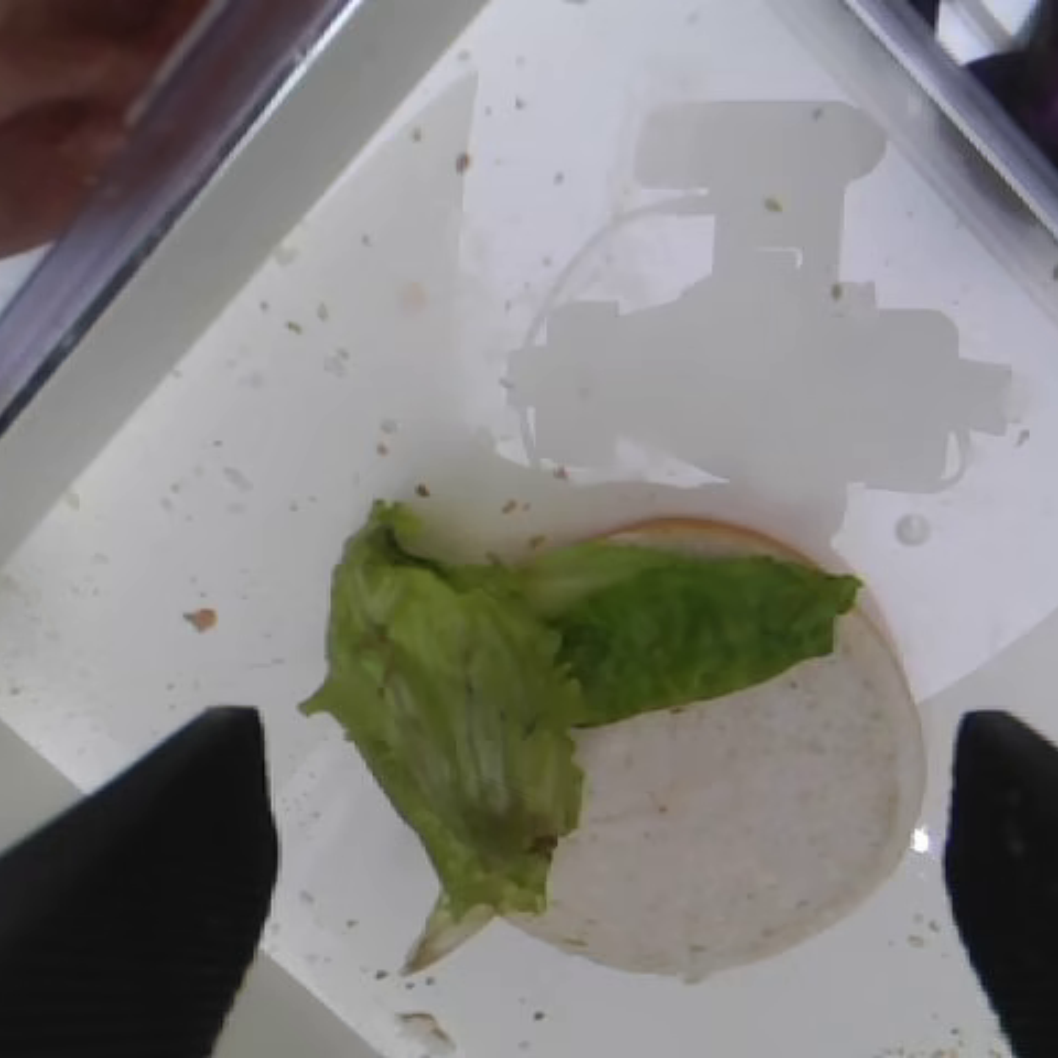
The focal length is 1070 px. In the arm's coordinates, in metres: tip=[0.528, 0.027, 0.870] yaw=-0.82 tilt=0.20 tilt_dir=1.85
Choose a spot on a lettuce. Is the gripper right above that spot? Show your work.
Lettuce: pixel (466, 671)
Spot straight below the gripper: (680, 570)
Gap right in the picture: about -0.033 m
Gap up in the picture: about -0.012 m
Picture right, in the arm's axes = (cos(yaw), sin(yaw)) = (cos(-0.82), sin(-0.82)) = (0.682, -0.731)
Picture up, in the arm's axes = (-sin(yaw), cos(yaw)) = (0.731, 0.682)
Move = gap right * picture right + gap up * picture up = -0.033 * (0.682, -0.731) + (-0.012) * (0.731, 0.682) = (-0.031, 0.016) m
Target = tip + move = (0.528, 0.027) + (-0.031, 0.016) = (0.497, 0.043) m
Distance to move = sqrt((-0.031)^2 + 0.016^2) = 0.035 m
Lined up (within 0.02 m)? 0.035 >= 0.02, so no
